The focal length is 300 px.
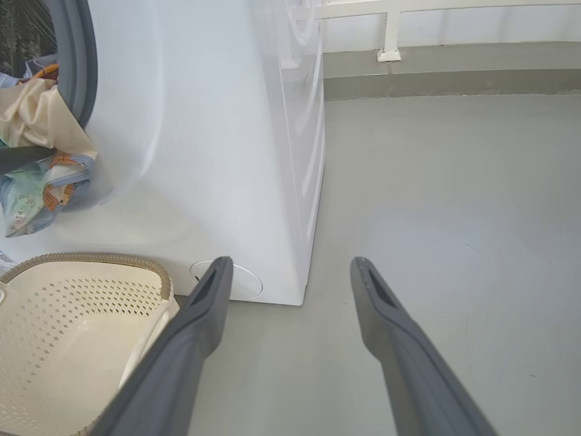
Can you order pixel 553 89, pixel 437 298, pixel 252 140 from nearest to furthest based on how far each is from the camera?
pixel 252 140, pixel 437 298, pixel 553 89

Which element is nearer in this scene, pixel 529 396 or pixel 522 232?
pixel 529 396

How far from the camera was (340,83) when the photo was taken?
859mm

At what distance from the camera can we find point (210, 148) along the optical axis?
245 mm

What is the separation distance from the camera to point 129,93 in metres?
0.236

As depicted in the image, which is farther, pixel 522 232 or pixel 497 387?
pixel 522 232

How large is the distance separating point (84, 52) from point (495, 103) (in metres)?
0.950

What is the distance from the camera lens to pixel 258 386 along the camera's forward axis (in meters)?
0.365

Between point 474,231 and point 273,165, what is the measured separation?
16.27 inches

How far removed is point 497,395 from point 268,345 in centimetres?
27.3

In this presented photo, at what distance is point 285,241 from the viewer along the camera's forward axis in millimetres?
317

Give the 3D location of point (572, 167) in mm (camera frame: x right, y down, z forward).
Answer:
(556, -100, 583)

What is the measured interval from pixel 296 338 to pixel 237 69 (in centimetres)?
33.8

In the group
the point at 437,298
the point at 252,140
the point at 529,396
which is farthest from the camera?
the point at 437,298

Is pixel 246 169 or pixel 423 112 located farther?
pixel 423 112

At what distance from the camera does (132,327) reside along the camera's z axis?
45.0 cm

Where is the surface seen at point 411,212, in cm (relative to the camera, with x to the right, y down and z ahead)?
(21.9, -1.0, 54.8)

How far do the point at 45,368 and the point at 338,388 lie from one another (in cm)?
42.0

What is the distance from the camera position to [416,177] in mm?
618

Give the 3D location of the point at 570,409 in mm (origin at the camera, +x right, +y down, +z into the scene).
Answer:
(302, 207, 312)

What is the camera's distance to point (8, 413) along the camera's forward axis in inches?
13.58

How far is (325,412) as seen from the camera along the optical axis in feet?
1.108

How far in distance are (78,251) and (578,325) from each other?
2.188ft
